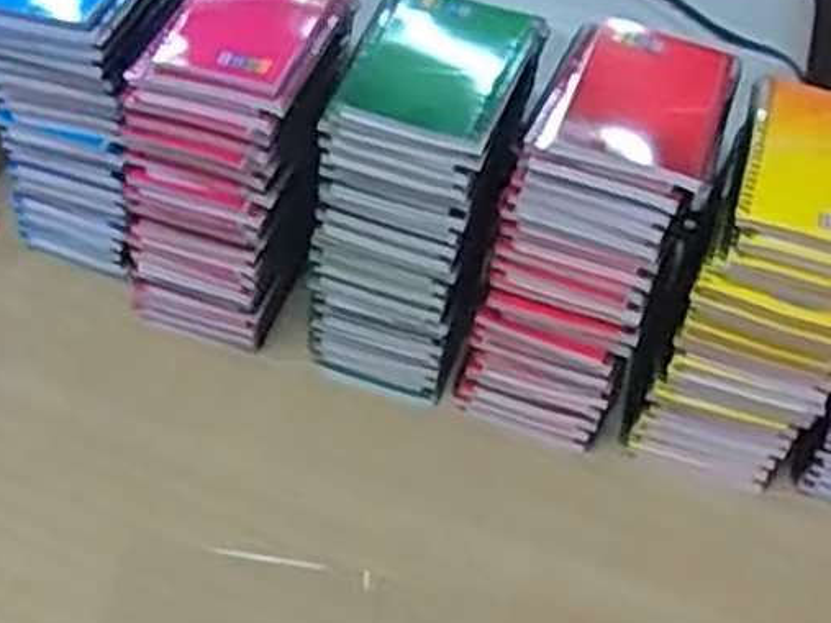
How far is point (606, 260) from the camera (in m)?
0.665
